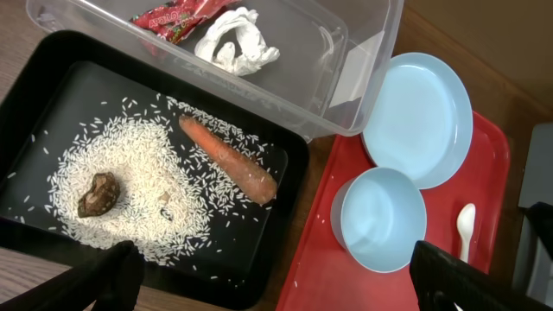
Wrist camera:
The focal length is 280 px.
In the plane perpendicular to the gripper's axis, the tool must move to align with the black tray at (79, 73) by 7.8 inches to the left and 0.9 inches up.
